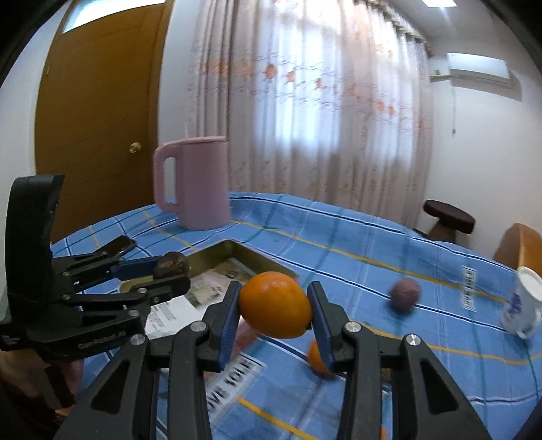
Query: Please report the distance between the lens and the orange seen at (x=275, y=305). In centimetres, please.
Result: about 9.3 centimetres
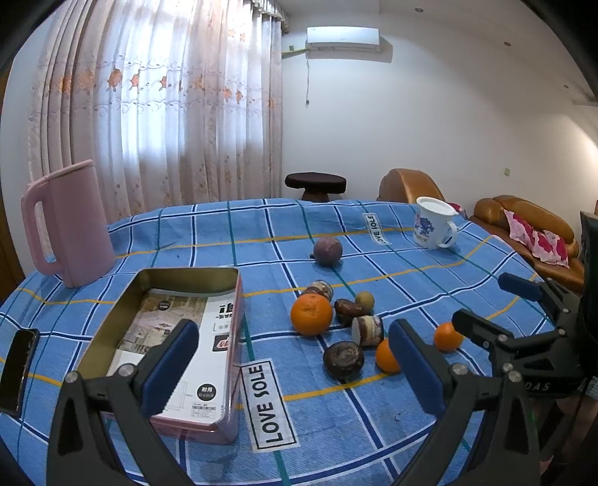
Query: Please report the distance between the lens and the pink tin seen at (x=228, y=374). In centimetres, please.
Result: about 15.3 centimetres
